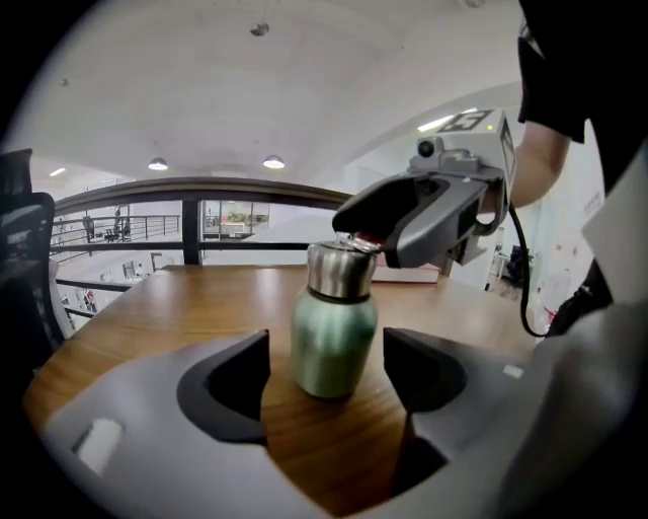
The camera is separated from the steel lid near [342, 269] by 4 in.
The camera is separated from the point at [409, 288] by 16 in.
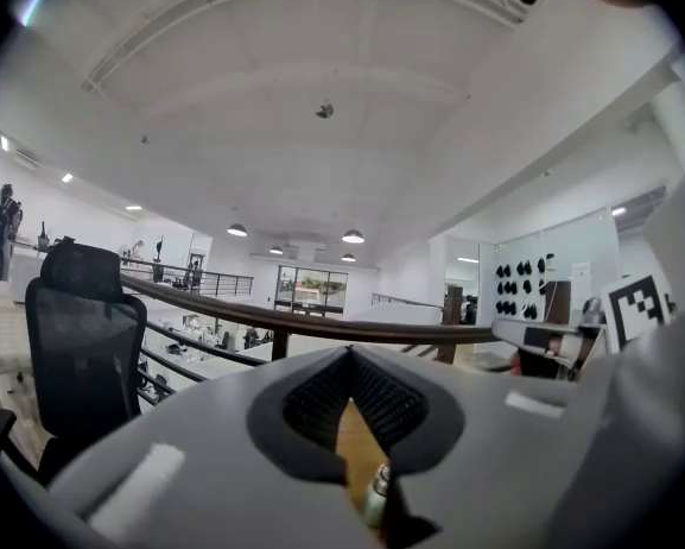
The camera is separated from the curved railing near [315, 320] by 27 in.
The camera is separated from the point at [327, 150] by 102 in.
